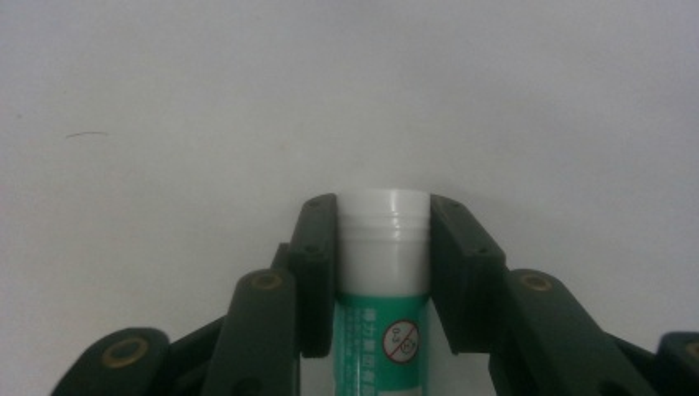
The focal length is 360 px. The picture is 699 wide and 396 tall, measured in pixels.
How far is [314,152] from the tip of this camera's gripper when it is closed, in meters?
0.031

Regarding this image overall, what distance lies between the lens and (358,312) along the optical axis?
7.6 centimetres

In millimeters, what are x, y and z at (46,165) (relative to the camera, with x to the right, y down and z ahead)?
(-104, -11, 122)

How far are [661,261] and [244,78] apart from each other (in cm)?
14.9

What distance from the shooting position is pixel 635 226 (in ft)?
0.375

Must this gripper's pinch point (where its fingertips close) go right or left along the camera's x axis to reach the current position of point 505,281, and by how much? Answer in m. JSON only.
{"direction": "right", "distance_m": 0.020}

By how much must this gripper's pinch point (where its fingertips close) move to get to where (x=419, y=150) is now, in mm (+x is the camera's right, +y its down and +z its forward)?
(15, -22, 7)

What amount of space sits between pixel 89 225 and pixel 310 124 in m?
0.082

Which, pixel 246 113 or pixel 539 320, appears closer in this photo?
pixel 539 320

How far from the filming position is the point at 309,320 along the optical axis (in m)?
0.069

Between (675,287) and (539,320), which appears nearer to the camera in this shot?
(539,320)

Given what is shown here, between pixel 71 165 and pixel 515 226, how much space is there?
5.92 inches

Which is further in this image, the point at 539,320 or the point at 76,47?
the point at 76,47

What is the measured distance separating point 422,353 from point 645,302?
0.083 m

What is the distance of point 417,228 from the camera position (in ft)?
0.262

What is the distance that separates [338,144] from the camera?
12.0 centimetres

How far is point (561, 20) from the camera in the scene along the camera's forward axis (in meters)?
0.123

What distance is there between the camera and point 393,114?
0.396ft

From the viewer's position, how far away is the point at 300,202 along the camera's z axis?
11.8 cm

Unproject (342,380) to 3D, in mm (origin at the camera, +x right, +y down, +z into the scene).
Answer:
(-1, 39, 75)

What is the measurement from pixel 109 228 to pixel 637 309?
0.566ft

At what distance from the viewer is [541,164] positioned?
0.385 feet

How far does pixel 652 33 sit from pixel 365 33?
0.097m

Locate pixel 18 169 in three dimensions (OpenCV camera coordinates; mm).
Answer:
(-114, -10, 123)

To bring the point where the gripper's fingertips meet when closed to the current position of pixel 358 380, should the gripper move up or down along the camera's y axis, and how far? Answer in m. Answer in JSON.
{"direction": "down", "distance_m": 0.030}
